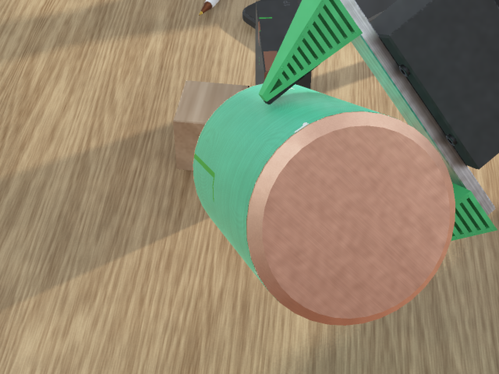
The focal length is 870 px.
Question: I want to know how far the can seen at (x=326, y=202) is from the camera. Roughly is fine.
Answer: 11 inches

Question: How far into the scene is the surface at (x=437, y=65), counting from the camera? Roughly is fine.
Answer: 13 inches

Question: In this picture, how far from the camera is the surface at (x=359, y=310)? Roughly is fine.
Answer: 12 inches

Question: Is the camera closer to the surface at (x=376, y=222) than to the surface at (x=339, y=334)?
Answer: yes

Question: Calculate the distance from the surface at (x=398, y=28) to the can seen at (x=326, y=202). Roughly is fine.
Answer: 3 inches

